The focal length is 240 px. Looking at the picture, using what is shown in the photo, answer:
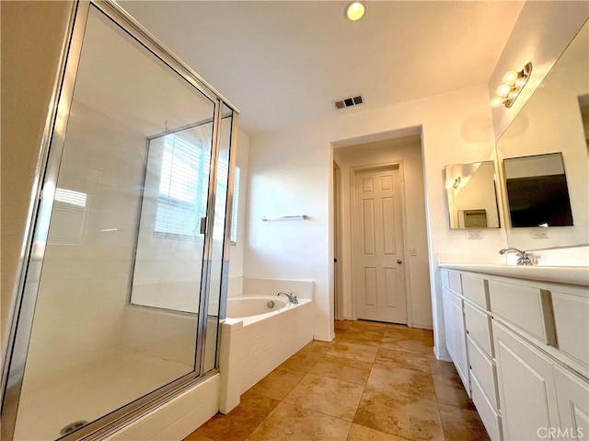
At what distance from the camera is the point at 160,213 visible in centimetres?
203

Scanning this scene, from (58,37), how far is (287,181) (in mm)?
2425

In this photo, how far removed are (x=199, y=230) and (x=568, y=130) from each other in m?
2.22

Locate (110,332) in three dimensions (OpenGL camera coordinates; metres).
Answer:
(-1.34, -0.82, -1.72)

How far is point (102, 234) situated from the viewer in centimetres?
178

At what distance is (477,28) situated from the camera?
1.73m

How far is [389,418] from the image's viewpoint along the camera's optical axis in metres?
1.30

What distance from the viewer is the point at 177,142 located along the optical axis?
2.13 m

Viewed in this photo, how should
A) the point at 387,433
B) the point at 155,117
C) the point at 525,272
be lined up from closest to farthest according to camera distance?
1. the point at 525,272
2. the point at 387,433
3. the point at 155,117

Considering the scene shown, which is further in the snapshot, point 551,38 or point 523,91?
point 523,91

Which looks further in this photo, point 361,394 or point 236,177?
point 236,177

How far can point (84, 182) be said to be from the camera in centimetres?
167

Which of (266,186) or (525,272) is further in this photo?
(266,186)

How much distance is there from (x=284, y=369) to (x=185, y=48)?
274 cm

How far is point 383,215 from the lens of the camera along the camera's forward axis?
141 inches

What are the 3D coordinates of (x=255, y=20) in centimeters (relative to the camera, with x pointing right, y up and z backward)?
(-28, 144, -170)

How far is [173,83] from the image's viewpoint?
1774 millimetres

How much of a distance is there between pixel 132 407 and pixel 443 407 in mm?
1668

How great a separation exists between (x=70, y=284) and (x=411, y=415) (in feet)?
7.48

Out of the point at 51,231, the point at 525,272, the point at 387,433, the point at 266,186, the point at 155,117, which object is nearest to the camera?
the point at 525,272

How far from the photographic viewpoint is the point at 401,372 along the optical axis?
6.05ft

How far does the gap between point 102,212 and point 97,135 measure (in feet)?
1.87

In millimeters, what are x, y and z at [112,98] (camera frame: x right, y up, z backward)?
(-1419, 955, -1845)
